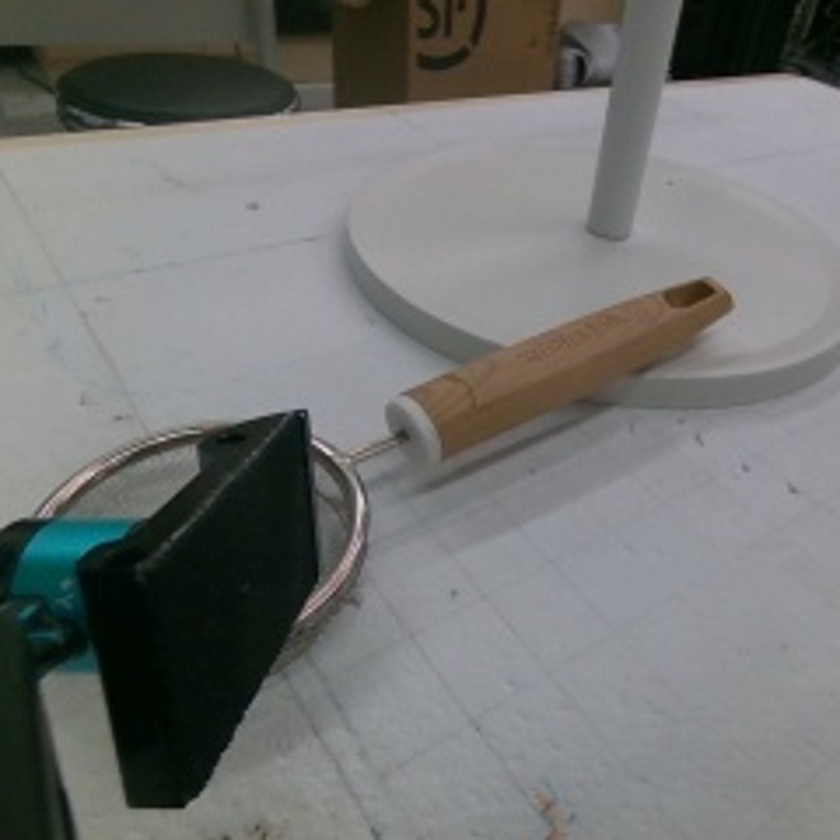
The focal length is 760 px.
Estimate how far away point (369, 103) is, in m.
1.82
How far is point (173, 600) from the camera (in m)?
0.07
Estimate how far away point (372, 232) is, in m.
0.29
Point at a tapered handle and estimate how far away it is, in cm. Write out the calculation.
Position in the image: (565, 358)
Opposite edges: (547, 333), (576, 397)
Size in the image = √((576 − 547)² + (397 − 333)²) = 70 px
True size ≈ 1.9 cm
Depth = focal length × true size ÷ size in the image = 760 × 1.9 ÷ 70 = 20.6 cm
